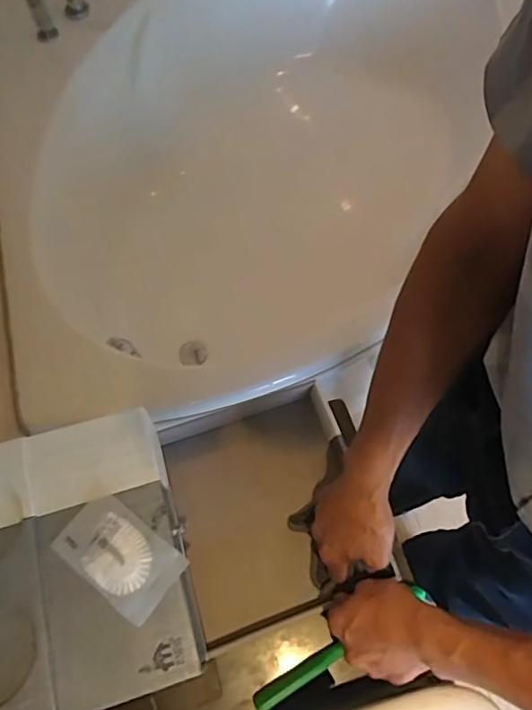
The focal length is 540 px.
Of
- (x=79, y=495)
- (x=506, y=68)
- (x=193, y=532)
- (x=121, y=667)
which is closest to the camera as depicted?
(x=506, y=68)

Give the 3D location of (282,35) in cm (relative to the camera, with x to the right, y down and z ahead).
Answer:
(4.8, -93.8, 154.9)

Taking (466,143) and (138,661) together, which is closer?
(138,661)

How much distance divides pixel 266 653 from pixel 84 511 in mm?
250

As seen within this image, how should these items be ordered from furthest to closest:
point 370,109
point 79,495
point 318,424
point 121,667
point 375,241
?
point 375,241 → point 370,109 → point 318,424 → point 79,495 → point 121,667

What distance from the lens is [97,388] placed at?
5.463 ft

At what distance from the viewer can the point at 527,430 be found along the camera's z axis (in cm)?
34.8

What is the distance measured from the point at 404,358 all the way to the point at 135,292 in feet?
4.625

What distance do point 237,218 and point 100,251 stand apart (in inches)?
18.79

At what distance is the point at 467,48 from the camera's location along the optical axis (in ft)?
5.837

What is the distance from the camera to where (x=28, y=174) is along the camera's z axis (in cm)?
140.6

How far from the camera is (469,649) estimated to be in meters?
0.395

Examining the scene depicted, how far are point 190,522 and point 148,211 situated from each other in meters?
1.272

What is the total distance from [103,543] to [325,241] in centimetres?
167.7

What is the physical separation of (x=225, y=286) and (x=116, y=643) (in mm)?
1489

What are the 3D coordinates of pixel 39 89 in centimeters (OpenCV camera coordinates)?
(-55.2, -64.9, 129.2)

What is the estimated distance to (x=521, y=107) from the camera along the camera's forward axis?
289 mm

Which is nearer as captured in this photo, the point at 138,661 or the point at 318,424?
the point at 138,661

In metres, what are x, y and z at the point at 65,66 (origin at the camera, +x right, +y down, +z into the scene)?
(-0.492, -0.709, 1.300)

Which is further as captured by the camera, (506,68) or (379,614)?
(379,614)

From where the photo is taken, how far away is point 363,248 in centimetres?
207.4

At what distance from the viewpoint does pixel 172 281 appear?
178.9cm

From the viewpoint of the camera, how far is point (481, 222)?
38.6 centimetres
